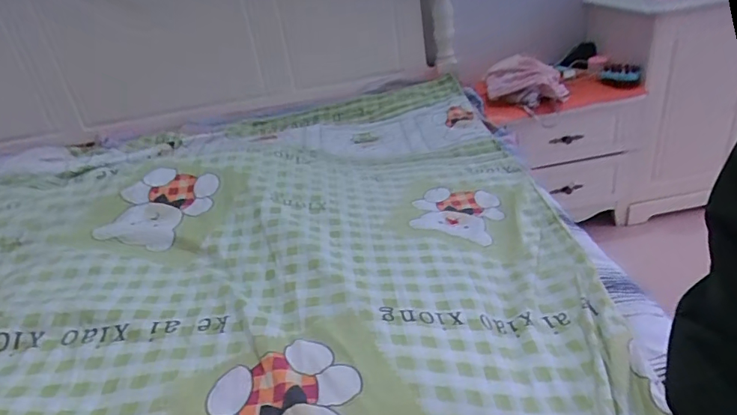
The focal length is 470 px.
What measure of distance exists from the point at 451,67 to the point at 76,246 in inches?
53.10

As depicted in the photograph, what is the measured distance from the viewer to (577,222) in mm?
1658

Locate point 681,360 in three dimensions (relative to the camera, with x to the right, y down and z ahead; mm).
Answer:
(268, 131, 405)

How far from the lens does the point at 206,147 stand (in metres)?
1.407

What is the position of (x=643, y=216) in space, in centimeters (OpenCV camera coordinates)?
(98.5, 3.3, 169.5)

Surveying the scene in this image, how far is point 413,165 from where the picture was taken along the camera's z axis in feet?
3.883

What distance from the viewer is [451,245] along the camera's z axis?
828 millimetres

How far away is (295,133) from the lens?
53.99 inches

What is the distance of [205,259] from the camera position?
80.5cm

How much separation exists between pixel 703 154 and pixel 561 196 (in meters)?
0.540

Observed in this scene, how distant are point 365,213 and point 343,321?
1.130 feet

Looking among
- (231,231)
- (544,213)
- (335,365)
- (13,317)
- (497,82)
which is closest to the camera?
(335,365)

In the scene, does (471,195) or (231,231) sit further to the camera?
(471,195)

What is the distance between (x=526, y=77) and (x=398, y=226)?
86.9cm

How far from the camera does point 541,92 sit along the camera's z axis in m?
1.487

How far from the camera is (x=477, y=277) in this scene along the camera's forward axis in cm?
75.3

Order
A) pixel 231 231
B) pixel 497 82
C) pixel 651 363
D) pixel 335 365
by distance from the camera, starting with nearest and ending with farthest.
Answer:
pixel 335 365
pixel 651 363
pixel 231 231
pixel 497 82

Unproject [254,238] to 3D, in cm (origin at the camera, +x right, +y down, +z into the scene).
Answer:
(-19.8, 5.4, 82.1)

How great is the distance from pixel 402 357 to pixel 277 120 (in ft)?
4.131

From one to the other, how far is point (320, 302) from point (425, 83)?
1183 mm

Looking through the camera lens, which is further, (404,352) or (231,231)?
(231,231)

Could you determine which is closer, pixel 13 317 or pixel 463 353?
pixel 463 353

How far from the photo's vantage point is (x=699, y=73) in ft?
5.063
